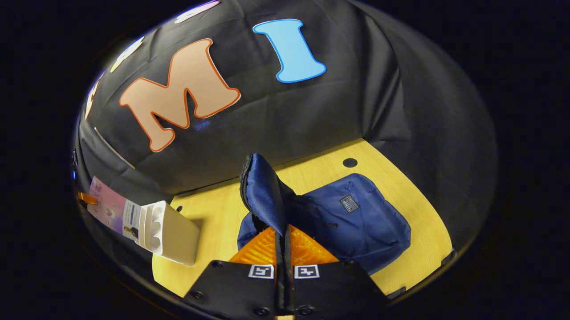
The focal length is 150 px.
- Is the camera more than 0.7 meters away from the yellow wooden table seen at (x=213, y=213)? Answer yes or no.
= No.
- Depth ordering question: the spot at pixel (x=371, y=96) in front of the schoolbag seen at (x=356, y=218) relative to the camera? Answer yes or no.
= No.
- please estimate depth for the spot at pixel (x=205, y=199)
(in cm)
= 48.5
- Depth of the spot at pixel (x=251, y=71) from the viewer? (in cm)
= 27.7
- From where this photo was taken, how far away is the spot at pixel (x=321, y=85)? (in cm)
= 34.3
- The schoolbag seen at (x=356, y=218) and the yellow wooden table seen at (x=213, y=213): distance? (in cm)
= 44.1
